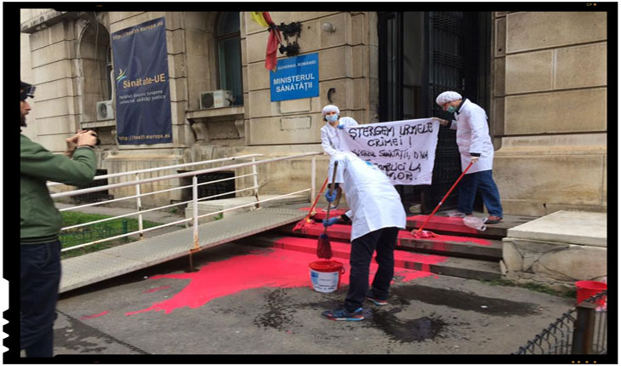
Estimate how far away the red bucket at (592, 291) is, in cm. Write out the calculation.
Edge pixels: (575, 288), (606, 288)
Real span ~ 27.6 cm
Span in the image = 606 - 575 = 31 px
Focal length ~ 470 px
Distance = focal length * real span / span in the image = 470 * 27.6 / 31 = 418.5 cm
